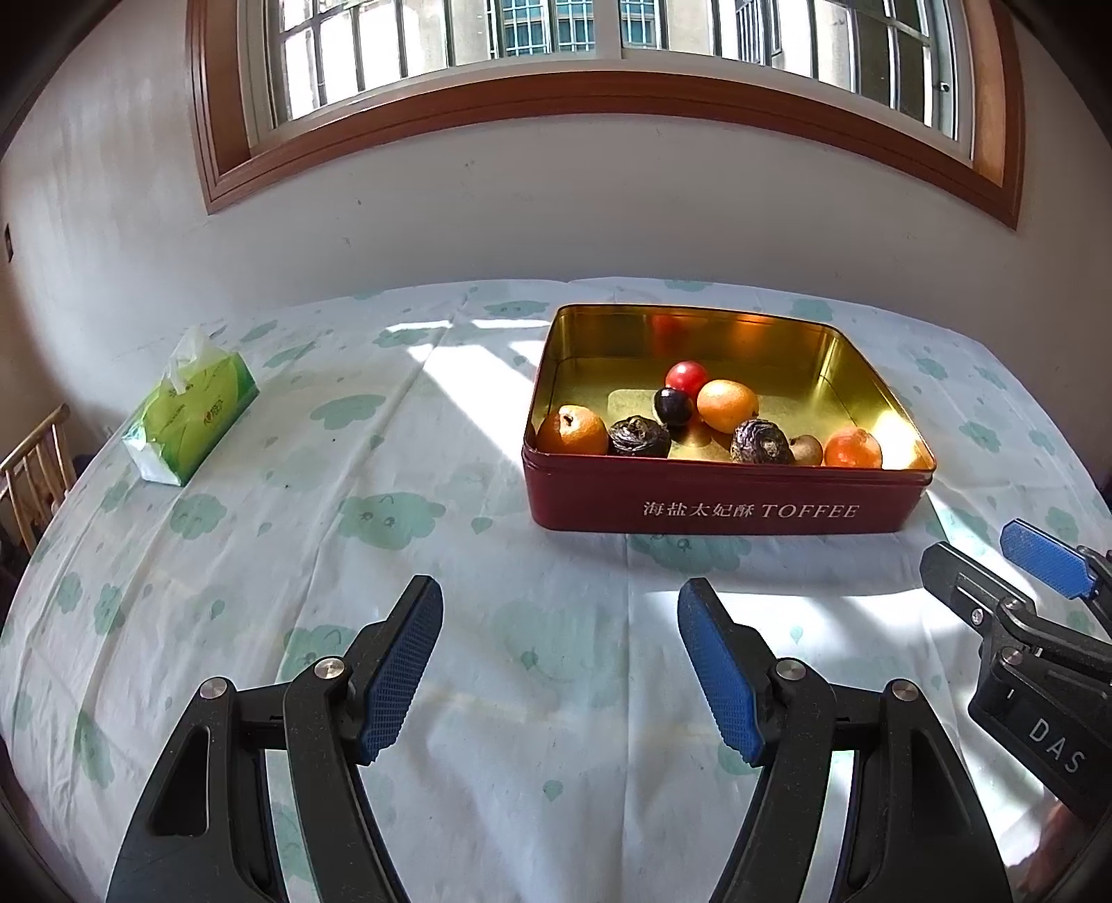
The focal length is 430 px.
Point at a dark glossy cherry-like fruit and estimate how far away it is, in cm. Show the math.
Location: (673, 406)
Edges: (657, 391), (688, 421)
Size in pixels = sqrt((688 - 657)^2 + (421 - 391)^2) = 43 px
Actual size ≈ 2.8 cm
Depth = focal length * actual size / size in pixels = 430 * 2.8 / 43 = 28.0 cm
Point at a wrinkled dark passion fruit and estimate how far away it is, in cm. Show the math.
Location: (639, 437)
Edges: (609, 435), (670, 437)
Size in pixels = sqrt((670 - 609)^2 + (437 - 435)^2) = 61 px
Actual size ≈ 3.5 cm
Depth = focal length * actual size / size in pixels = 430 * 3.5 / 61 = 24.7 cm
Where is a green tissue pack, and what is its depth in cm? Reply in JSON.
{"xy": [206, 387], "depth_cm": 28.4}
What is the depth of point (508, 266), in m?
0.601
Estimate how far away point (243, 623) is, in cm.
18.0
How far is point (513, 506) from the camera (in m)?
0.237
